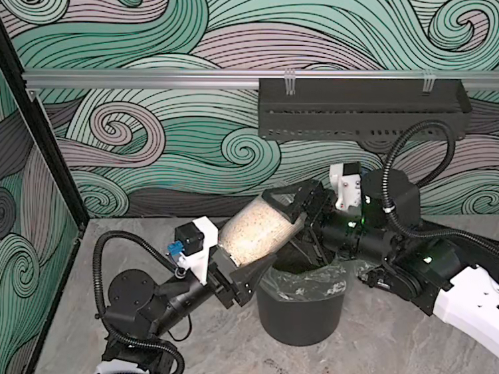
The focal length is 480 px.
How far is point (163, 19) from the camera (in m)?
0.902
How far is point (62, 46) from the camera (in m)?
0.938
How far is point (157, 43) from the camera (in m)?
0.936
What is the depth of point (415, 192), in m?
0.549
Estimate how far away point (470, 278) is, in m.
0.543
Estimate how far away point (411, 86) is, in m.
0.962
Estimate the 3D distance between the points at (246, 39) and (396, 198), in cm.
57.8
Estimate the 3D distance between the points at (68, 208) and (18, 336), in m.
0.355
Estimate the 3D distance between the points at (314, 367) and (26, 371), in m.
0.605
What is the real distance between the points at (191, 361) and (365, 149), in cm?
61.9
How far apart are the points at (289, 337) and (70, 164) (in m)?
0.662
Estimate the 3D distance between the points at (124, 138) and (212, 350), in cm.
52.3
